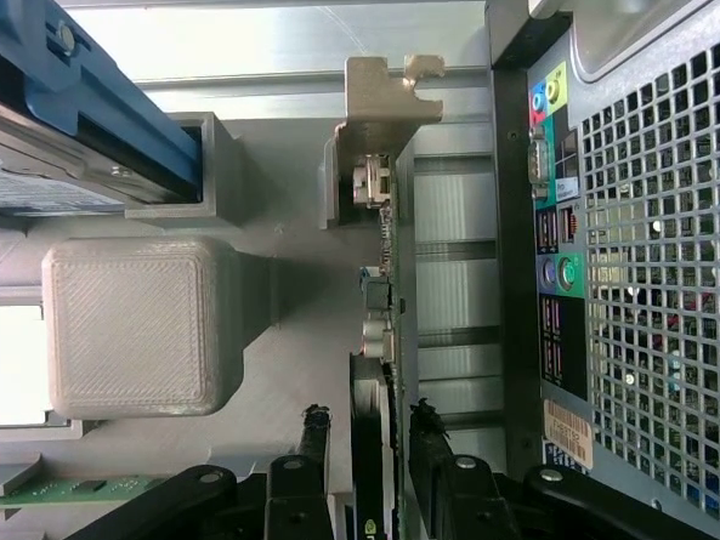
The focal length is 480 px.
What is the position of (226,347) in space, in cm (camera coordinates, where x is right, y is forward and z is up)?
(-2.1, 7.6, -1.2)

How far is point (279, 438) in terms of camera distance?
0.697 feet

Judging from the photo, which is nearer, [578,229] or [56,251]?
[56,251]

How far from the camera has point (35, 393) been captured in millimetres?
190

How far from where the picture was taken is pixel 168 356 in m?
0.071

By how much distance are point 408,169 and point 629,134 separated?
0.094 metres

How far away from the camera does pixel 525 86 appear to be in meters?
0.204

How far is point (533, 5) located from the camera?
16.5cm

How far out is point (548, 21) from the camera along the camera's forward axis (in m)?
0.170

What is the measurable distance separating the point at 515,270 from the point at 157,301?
165mm

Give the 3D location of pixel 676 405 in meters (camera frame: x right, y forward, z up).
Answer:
(0.083, 0.125, -0.036)

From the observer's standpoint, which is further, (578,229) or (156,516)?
(578,229)

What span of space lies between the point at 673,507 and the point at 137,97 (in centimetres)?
17.9

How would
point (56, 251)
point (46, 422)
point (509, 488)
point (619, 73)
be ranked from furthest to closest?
point (46, 422) → point (619, 73) → point (509, 488) → point (56, 251)

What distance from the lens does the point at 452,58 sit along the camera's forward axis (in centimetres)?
22.1

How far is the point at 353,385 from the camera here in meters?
0.145

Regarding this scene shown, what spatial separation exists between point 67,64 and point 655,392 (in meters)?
0.163

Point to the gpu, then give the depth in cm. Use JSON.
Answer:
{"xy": [370, 397], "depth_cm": 14.1}
